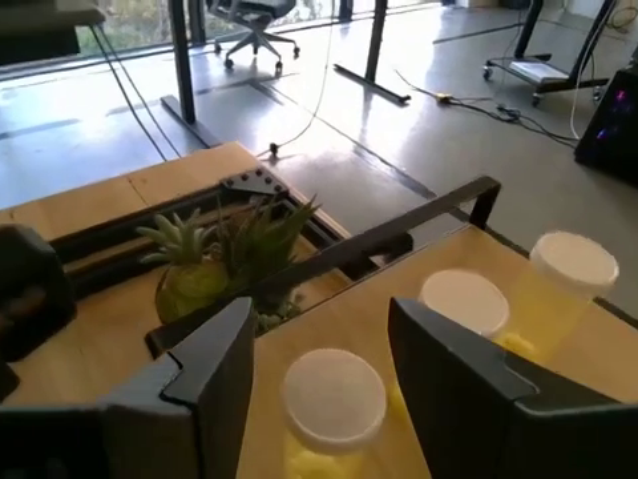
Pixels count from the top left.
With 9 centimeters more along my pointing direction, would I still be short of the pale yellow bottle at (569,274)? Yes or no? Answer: No.
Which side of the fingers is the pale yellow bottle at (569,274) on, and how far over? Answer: Right 0.084 meters.
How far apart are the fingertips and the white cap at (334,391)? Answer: About 0.020 meters.
